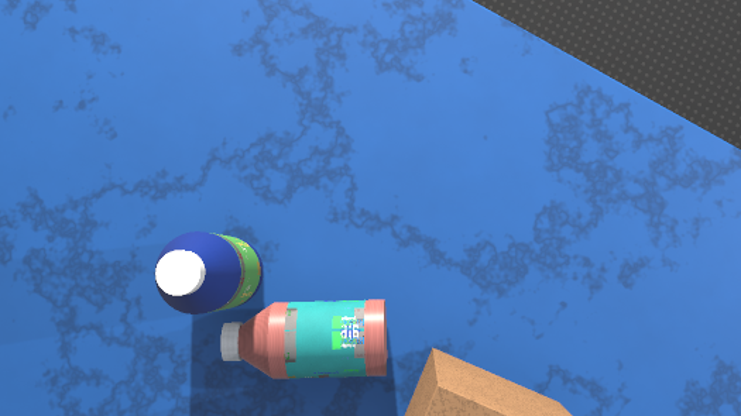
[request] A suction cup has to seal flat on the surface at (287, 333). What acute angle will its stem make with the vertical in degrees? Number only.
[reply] 14
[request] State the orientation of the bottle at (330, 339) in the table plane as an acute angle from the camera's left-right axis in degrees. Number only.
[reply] 1
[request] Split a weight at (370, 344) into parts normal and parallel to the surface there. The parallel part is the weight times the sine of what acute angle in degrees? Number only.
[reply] 6
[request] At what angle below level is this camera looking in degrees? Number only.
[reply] 85
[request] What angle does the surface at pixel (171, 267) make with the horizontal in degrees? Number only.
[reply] 0
